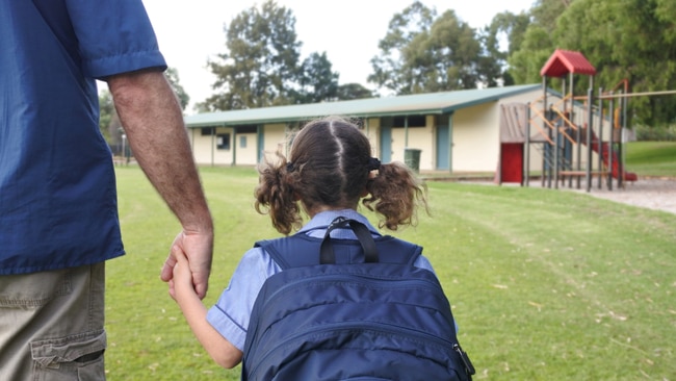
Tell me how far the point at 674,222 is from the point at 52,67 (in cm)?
1010

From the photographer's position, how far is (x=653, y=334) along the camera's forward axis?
15.7 feet

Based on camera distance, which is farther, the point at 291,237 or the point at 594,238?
the point at 594,238

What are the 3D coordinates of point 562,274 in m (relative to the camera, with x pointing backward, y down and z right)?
(-6.82, 0.82, 2.18)

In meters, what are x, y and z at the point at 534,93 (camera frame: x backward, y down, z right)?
(-26.12, -3.63, 7.32)

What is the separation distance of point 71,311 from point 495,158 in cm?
2445

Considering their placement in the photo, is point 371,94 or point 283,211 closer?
point 283,211

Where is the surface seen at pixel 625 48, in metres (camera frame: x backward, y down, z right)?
(-22.97, -4.66, 9.44)

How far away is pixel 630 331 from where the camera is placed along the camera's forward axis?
4863mm

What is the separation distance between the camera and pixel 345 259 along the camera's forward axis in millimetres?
1804

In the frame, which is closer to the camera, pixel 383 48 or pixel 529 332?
pixel 529 332

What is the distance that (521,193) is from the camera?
15.1 m

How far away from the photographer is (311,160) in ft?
6.63

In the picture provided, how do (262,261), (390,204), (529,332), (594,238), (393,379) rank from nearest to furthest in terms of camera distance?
(393,379)
(262,261)
(390,204)
(529,332)
(594,238)

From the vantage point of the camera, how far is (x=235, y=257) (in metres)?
7.62

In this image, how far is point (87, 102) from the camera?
5.70 feet

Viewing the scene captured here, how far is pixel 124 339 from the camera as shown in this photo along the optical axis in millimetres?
4539

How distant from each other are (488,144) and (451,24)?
32252 mm

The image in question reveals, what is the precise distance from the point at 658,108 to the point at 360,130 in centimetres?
2422

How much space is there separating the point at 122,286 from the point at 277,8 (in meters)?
67.3

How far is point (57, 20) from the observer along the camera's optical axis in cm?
167

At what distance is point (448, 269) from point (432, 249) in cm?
121

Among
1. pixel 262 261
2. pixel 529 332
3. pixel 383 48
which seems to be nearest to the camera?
pixel 262 261
